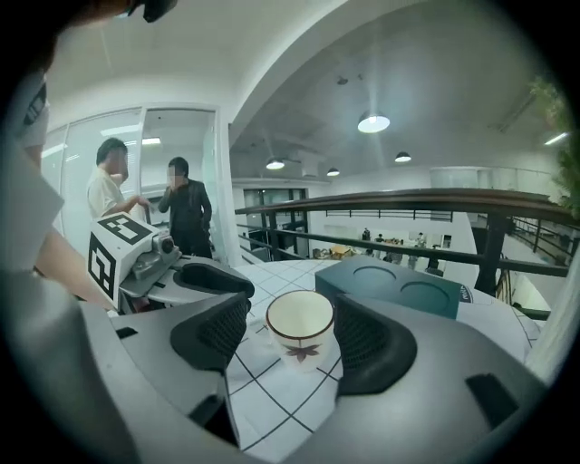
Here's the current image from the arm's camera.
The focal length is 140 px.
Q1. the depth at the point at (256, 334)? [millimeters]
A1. 197 millimeters

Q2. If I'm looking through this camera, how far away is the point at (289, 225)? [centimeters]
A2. 640.1 centimeters

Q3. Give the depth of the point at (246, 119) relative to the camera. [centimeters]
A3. 139.2 centimeters

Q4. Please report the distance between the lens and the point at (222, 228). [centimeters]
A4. 158.1 centimeters

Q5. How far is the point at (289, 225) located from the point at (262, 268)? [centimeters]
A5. 595.7 centimeters

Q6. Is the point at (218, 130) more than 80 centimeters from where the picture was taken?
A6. yes

